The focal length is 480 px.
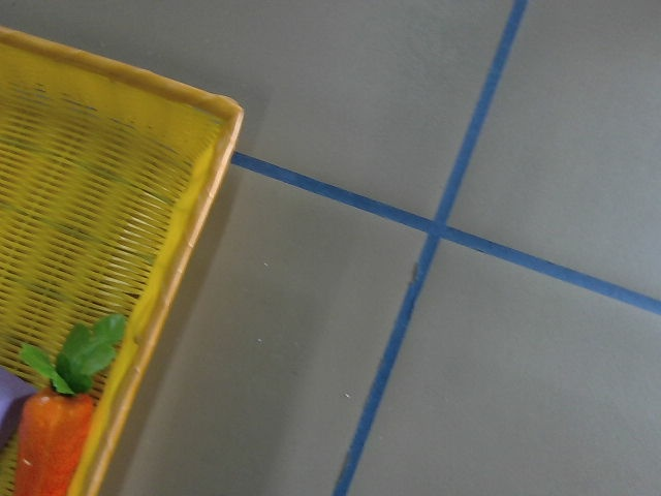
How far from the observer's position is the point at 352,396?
0.36 meters

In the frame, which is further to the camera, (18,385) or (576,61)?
(576,61)

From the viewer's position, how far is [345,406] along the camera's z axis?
358 mm

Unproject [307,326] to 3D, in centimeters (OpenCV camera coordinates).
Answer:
(-1.9, 6.0, 36.2)

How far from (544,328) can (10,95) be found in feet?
1.46

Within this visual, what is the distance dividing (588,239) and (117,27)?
0.41 metres

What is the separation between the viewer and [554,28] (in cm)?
37.4

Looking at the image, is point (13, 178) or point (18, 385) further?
point (13, 178)

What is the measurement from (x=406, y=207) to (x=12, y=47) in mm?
291

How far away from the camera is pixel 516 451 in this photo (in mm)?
355

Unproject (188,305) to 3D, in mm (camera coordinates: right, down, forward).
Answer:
(-109, 45, 363)

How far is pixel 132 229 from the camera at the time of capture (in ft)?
1.18

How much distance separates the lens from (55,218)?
361 mm

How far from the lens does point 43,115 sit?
0.37 metres

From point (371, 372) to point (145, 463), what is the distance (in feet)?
0.60

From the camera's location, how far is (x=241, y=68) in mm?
377

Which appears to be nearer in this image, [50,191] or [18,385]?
[18,385]

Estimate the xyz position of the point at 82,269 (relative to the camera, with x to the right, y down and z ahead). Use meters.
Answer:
(-0.188, 0.017, 0.359)

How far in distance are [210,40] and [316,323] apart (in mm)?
238

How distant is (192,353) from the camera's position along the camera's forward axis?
0.36 m

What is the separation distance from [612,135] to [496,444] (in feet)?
0.83
